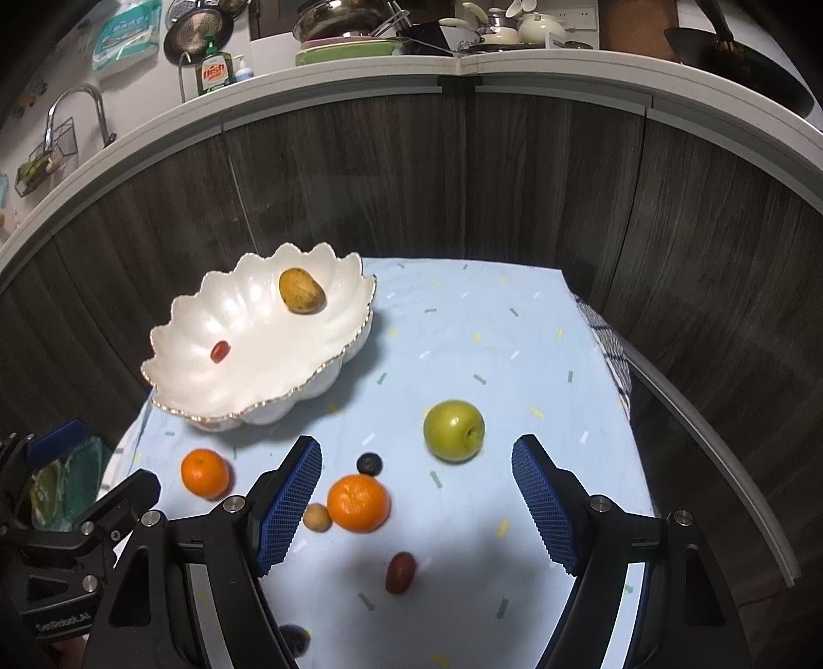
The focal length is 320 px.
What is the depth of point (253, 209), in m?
0.456
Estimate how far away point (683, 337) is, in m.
0.290
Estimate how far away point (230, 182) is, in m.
0.404
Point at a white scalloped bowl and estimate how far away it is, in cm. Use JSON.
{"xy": [284, 358], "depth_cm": 33.6}
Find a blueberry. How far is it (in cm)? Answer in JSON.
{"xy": [370, 463], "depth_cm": 24.4}
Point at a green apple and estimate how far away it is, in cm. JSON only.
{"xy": [452, 426], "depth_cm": 22.7}
